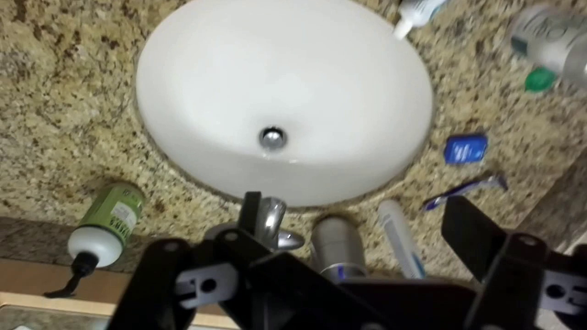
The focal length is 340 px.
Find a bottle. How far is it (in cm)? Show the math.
Location: (98, 237)
Opposite edges: (59, 297), (135, 186)
Size in the image = √((135 - 59)² + (297 - 186)²) = 135 px
True size ≈ 18.0 cm
Distance = focal length · true size / size in the image = 340 · 18.0 / 135 = 45.3 cm
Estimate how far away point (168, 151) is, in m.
0.50
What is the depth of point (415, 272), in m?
0.46
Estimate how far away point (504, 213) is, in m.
0.57
